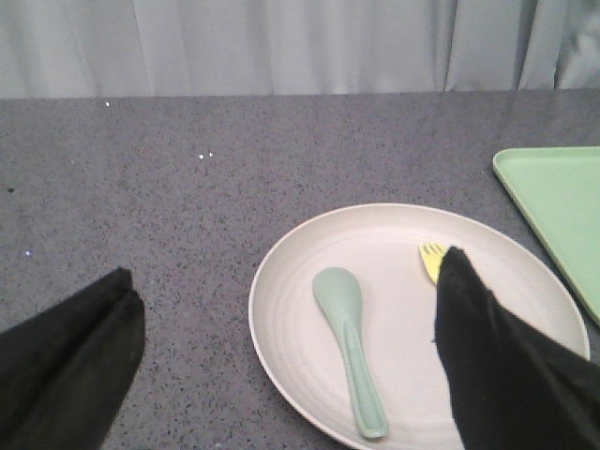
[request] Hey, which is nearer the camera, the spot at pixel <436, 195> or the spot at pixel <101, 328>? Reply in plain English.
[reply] Comparing the spot at pixel <436, 195> with the spot at pixel <101, 328>, the nearer to the camera is the spot at pixel <101, 328>.
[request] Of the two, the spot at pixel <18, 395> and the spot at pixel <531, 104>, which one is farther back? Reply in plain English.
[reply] Of the spot at pixel <18, 395> and the spot at pixel <531, 104>, the more distant from the viewpoint is the spot at pixel <531, 104>.
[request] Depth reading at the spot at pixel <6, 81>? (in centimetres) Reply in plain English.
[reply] Relative to the camera, the spot at pixel <6, 81> sits at a depth of 68.8 centimetres.
